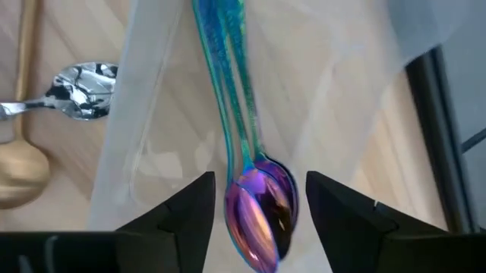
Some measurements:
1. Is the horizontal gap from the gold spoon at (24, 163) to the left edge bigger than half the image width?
no
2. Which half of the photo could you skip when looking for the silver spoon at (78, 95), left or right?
right
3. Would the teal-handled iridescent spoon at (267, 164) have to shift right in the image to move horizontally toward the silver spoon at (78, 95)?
no
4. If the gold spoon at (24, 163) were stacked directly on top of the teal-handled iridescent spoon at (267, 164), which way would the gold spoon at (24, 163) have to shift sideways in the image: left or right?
right
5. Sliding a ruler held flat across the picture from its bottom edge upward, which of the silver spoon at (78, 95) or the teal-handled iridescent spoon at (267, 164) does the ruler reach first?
the teal-handled iridescent spoon
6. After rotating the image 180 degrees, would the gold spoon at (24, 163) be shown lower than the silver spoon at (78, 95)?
no
